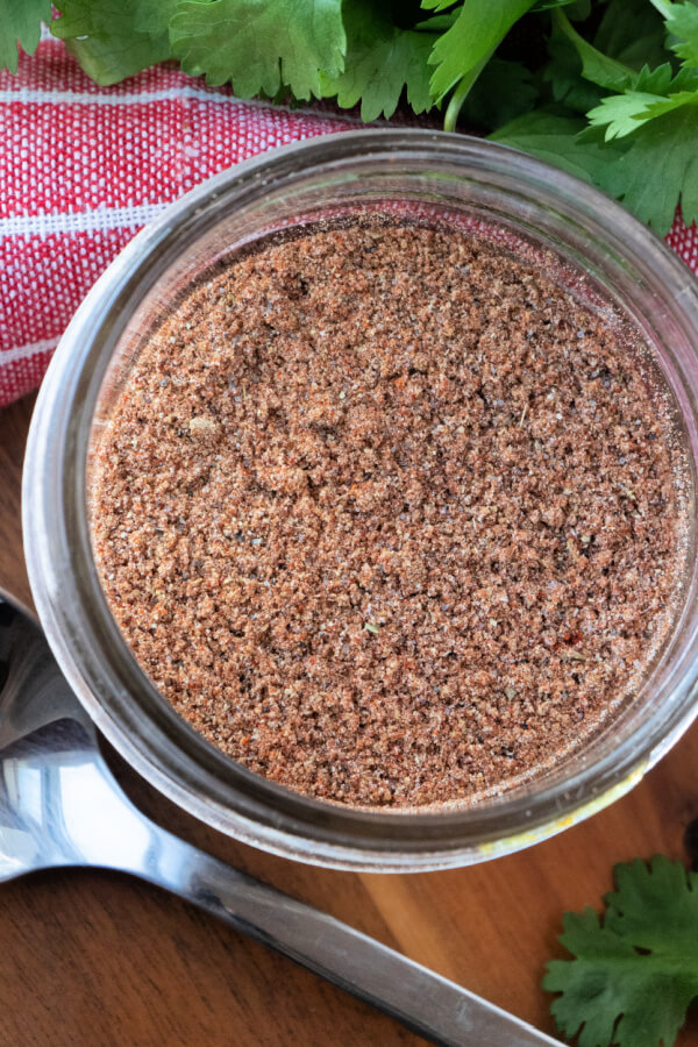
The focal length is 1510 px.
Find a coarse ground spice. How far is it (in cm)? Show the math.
Location: (393, 512)
Opposite edges: (128, 386), (659, 642)
Span in pixels = √((659 − 128)² + (642 − 386)²) = 589 px
True span ≈ 6.6 cm
Depth = focal length × true span / span in pixels = 1510 × 6.6 / 589 = 16.9 cm
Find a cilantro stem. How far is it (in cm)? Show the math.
Location: (463, 93)
Opposite edges: (443, 129), (490, 51)
Span in pixels = √((490 − 443)² + (129 − 51)²) = 91 px
True span ≈ 1.0 cm
Depth = focal length × true span / span in pixels = 1510 × 1.0 / 91 = 16.6 cm
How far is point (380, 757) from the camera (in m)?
0.169
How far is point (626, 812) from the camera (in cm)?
20.0
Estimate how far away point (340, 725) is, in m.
0.168
